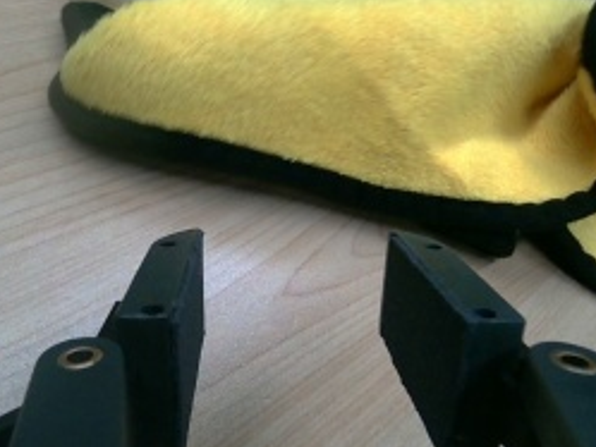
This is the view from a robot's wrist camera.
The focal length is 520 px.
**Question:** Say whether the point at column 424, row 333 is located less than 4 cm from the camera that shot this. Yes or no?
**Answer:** No.

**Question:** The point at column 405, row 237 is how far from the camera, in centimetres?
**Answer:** Estimated at 10.0 cm.

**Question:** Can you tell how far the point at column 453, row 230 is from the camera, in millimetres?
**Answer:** That's 194 mm.

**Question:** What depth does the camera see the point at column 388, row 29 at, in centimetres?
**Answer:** The depth is 17.5 cm.

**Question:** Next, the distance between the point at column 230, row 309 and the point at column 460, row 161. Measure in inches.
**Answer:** roughly 3.7 in

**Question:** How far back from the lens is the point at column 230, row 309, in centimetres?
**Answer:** About 14.8 cm from the camera.

